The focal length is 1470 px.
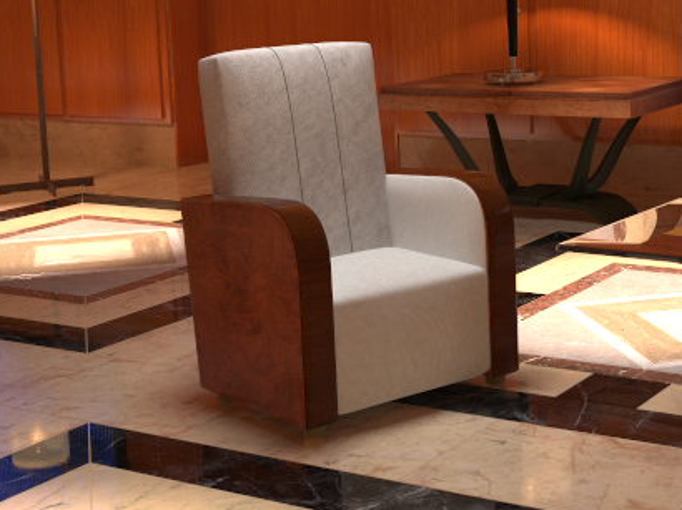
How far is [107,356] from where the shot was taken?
4.69 m

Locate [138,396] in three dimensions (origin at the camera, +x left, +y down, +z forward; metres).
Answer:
(0.57, 0.40, 4.26)

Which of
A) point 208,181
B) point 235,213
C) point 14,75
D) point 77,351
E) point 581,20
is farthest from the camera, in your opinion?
point 14,75

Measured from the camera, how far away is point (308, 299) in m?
3.69

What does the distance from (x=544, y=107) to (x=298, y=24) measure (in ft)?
8.35

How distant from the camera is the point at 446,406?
13.2 feet

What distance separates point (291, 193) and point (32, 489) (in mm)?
1076

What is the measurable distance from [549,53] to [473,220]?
318 cm

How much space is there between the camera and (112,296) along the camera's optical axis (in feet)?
18.0

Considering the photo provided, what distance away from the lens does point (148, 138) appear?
8.71 m

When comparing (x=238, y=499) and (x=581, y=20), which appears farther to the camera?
(x=581, y=20)

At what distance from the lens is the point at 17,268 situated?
19.9 feet

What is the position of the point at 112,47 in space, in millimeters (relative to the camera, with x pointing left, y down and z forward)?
(1341, -1222, 8664)

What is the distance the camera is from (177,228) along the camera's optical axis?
266 inches

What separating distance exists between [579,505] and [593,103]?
3.01 metres

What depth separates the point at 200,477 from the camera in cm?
359

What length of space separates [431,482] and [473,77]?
3716 mm

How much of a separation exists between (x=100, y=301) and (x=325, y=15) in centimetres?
326

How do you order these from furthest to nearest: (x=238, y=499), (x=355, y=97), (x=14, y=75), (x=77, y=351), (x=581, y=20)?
(x=14, y=75) → (x=581, y=20) → (x=77, y=351) → (x=355, y=97) → (x=238, y=499)

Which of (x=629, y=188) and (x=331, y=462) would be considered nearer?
(x=331, y=462)

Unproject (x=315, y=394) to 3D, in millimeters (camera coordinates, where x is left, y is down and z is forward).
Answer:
(63, 348, 3747)

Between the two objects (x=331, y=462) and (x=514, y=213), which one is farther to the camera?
(x=514, y=213)

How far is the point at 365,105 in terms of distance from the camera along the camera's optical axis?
427 centimetres
